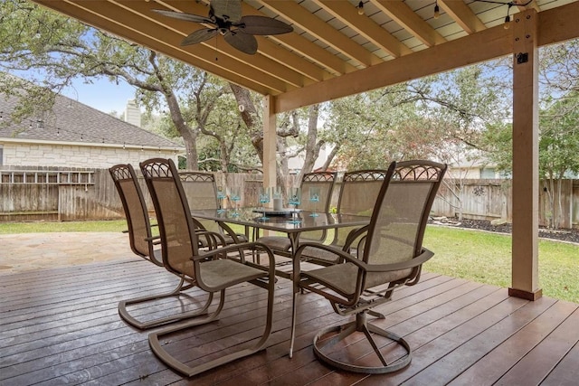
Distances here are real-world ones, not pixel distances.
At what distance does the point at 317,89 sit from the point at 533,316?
11.8 ft

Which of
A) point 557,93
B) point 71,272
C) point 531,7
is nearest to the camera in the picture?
point 531,7

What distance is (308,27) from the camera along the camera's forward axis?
357 cm

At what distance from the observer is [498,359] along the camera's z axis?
6.67 feet

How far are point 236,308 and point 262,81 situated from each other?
11.2ft

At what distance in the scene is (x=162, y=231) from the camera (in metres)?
2.07

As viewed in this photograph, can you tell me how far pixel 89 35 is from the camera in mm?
8406

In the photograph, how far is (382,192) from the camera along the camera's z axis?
1700 mm

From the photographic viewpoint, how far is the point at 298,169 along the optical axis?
479 inches

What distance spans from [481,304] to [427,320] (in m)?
0.71

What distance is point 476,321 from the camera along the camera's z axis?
261 cm

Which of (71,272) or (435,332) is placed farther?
(71,272)

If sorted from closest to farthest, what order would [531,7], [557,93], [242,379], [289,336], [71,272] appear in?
[242,379], [289,336], [531,7], [71,272], [557,93]

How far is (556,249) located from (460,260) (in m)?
1.60

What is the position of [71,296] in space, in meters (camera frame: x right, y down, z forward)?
(-1.93, 0.91, 3.09)

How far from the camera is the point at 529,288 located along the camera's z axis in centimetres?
308

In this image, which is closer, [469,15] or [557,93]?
[469,15]

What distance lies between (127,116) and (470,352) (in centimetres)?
1473

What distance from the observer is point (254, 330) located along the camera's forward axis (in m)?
2.42

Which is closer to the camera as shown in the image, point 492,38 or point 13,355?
point 13,355

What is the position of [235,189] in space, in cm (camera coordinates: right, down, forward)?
(-55, -4, 360)

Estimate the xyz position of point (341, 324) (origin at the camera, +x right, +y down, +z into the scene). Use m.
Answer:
(0.38, 0.95, 2.53)

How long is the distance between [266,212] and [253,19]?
152cm
